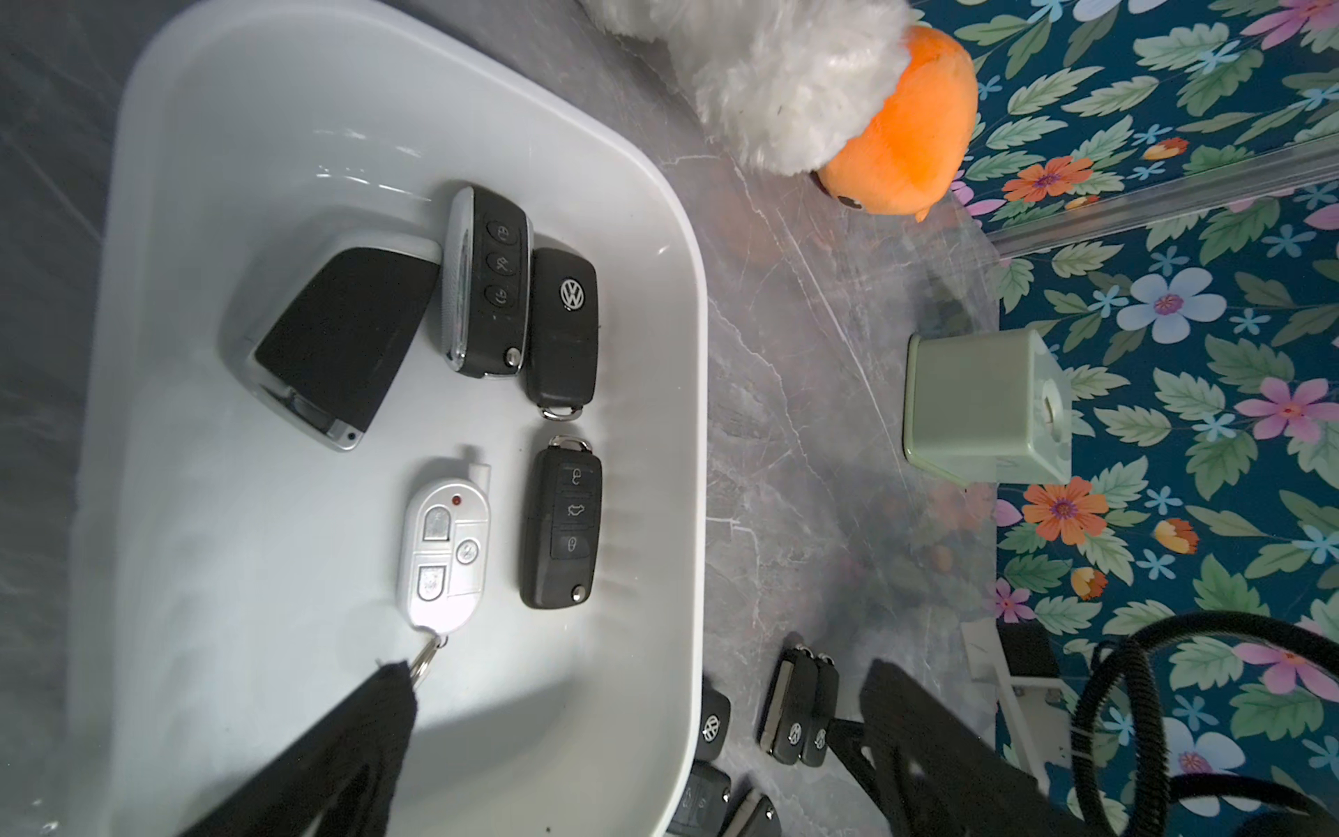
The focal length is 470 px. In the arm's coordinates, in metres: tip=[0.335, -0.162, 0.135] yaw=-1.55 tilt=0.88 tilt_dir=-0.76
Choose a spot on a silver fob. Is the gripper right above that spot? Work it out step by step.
Silver fob: at (443, 552)
Where the gripper would land: (462, 589)
Offset right in the image ~ -0.008 m
Offset up in the image ~ 0.014 m
Image right, in the arm's axes = (cos(yaw), sin(yaw)) = (cos(-1.55), sin(-1.55)) = (0.021, -1.000)
Image up, in the arm's axes = (-sin(yaw), cos(yaw)) = (1.000, 0.021)
Move = offset right * image right + offset up * image up = -0.008 * (0.021, -1.000) + 0.014 * (1.000, 0.021) = (0.014, 0.008) m
Goal = tip + move = (0.335, -0.162) + (0.014, 0.008) = (0.349, -0.154) m
Distance to move = sqrt(0.014**2 + 0.008**2) = 0.016 m
Lined up (within 0.02 m)? 0.016 < 0.02, so yes
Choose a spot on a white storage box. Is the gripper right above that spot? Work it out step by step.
White storage box: at (363, 109)
Where the gripper would land: (462, 589)
Offset right in the image ~ -0.047 m
Offset up in the image ~ 0.138 m
Image right, in the arm's axes = (cos(yaw), sin(yaw)) = (cos(-1.55), sin(-1.55)) = (0.021, -1.000)
Image up, in the arm's axes = (-sin(yaw), cos(yaw)) = (1.000, 0.021)
Move = offset right * image right + offset up * image up = -0.047 * (0.021, -1.000) + 0.138 * (1.000, 0.021) = (0.137, 0.050) m
Goal = tip + move = (0.335, -0.162) + (0.137, 0.050) = (0.472, -0.112) m
Distance to move = sqrt(0.137**2 + 0.050**2) = 0.146 m
Lined up (within 0.02 m)? 0.146 >= 0.02, so no
